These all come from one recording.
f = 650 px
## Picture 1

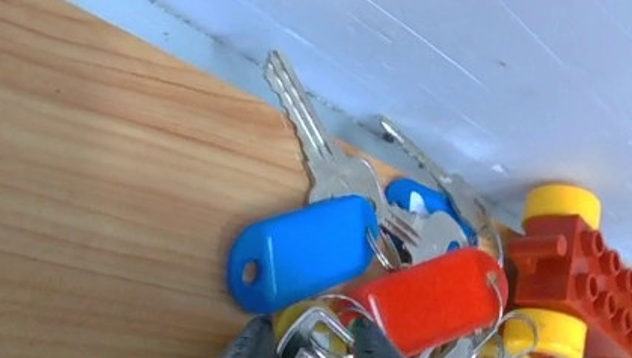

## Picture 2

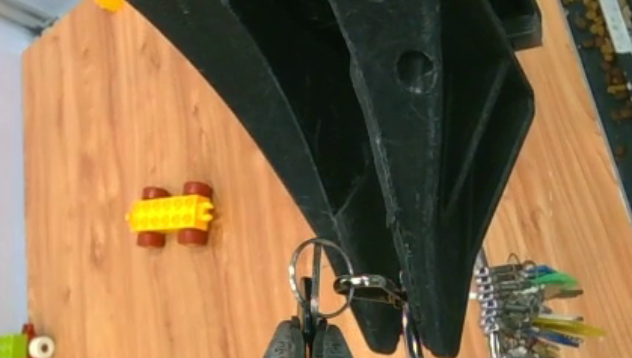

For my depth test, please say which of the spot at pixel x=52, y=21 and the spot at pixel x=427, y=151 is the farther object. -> spot at pixel x=52, y=21
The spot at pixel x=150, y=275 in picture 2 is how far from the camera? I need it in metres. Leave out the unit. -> 0.690
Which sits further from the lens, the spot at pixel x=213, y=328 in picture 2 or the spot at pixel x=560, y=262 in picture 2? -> spot at pixel x=213, y=328 in picture 2
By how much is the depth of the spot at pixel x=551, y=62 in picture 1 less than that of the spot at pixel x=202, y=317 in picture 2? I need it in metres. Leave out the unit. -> 0.470
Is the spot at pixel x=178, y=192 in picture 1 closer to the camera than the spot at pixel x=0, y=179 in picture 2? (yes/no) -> yes
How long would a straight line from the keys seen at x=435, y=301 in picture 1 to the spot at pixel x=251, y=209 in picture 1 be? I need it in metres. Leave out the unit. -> 0.050
